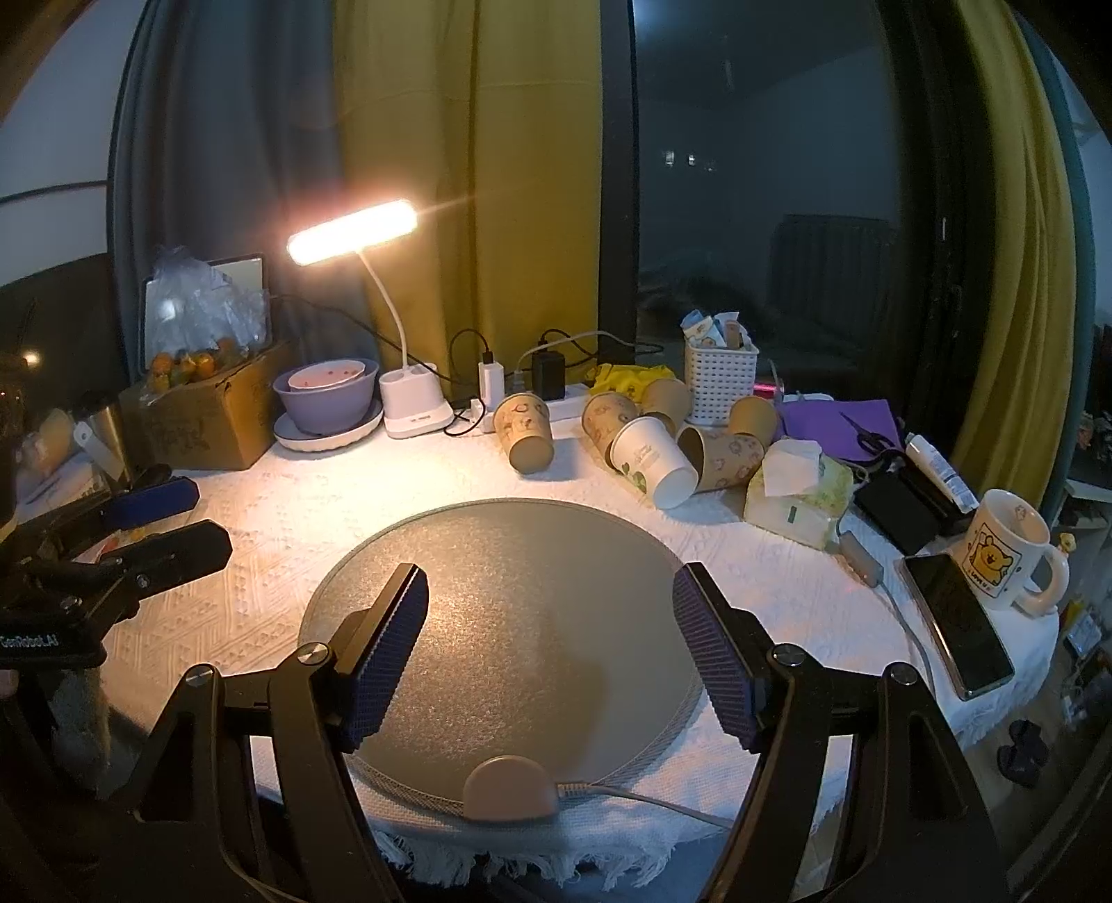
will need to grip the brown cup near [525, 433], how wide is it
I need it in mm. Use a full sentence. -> The real width of the brown cup near [525, 433] is roughly 62 millimetres.
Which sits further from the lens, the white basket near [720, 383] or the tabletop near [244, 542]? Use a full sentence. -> Checking the tabletop near [244, 542] against the white basket near [720, 383], the farther from the camera turns out to be the white basket.
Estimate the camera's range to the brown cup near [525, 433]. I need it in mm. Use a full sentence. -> The depth at the brown cup near [525, 433] is 477 millimetres.
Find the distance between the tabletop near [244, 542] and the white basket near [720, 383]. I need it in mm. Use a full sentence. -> The segment joining the tabletop near [244, 542] and the white basket near [720, 383] has a length of 632 millimetres.
